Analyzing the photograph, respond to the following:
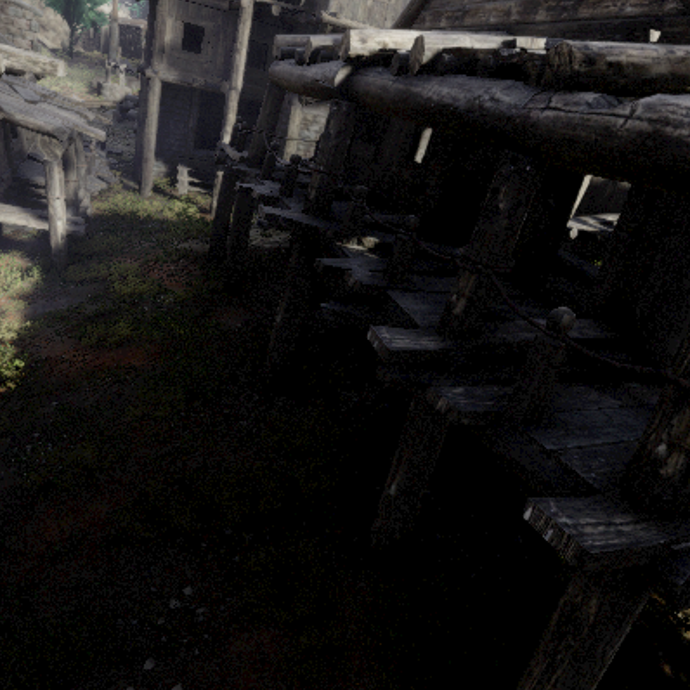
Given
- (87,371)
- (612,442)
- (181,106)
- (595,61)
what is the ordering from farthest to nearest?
(181,106) → (87,371) → (595,61) → (612,442)

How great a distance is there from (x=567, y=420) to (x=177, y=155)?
2336 centimetres

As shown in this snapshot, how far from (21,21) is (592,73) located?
31.0m

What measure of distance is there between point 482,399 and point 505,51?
3.43 meters

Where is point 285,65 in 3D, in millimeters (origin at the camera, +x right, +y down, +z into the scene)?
(-1184, -5595, 11049)

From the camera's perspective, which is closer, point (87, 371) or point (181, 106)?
point (87, 371)

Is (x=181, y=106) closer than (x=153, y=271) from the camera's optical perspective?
No

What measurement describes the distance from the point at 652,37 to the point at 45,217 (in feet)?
48.8

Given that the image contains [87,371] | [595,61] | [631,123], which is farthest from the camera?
[87,371]

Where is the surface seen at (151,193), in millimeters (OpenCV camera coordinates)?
(-7813, -6165, 22633)

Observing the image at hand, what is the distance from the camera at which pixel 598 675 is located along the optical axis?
3776mm

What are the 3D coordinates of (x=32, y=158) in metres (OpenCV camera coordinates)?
(-11.35, -6.79, 20.39)

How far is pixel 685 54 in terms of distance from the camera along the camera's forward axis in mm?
4938

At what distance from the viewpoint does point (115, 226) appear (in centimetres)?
1881

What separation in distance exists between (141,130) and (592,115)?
23.0 meters

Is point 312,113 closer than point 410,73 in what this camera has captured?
No

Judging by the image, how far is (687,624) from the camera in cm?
606

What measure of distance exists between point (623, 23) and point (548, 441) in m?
5.55

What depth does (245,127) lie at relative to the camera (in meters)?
13.4

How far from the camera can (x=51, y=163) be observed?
46.6 feet

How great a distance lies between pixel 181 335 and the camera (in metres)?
11.1

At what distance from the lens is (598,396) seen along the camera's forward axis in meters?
5.03

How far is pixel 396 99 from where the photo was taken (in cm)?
677
